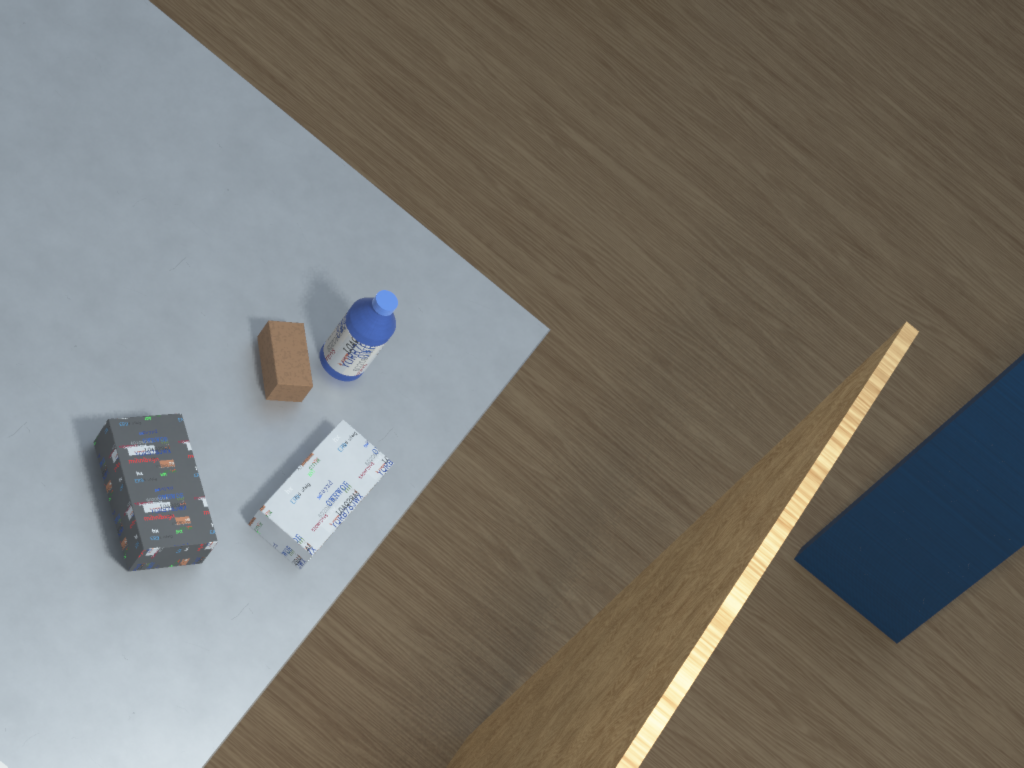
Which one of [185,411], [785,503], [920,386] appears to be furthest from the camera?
[920,386]

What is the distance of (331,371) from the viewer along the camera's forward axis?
11.354 feet

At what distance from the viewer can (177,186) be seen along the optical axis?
3512 mm

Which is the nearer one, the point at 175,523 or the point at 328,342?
the point at 175,523

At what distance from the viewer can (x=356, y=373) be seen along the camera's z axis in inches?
136.22

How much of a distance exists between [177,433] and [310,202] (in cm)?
47.7

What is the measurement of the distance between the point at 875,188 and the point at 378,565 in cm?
152.6

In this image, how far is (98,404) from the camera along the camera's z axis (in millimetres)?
3297

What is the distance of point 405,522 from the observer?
4547 mm

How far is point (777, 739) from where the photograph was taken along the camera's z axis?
465.4 cm

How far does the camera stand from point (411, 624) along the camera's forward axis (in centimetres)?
445.2

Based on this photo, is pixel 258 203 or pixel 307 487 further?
pixel 258 203

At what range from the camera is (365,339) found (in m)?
3.389

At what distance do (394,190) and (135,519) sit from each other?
5.966 feet

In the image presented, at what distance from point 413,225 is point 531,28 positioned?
5.505 ft

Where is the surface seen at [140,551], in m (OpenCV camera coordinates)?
(-0.438, 0.198, 3.161)

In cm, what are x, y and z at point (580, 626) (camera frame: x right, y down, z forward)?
(11.7, 41.6, 459.5)
